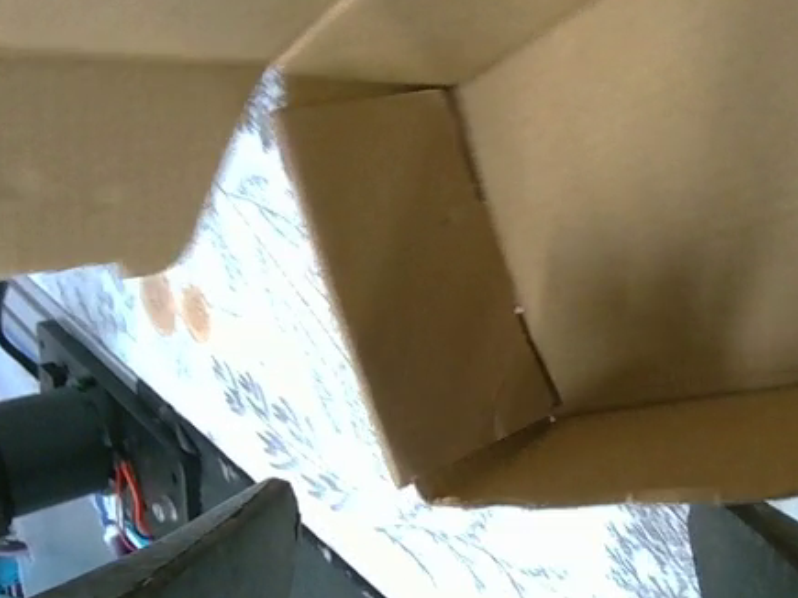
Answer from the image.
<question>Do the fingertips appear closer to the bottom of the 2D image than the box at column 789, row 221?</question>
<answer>yes</answer>
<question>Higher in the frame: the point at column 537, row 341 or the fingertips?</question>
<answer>the point at column 537, row 341</answer>
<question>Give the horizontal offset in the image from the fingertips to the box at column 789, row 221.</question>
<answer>right by 5.7cm</answer>
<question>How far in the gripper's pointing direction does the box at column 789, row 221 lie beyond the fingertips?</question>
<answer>4.2cm</answer>
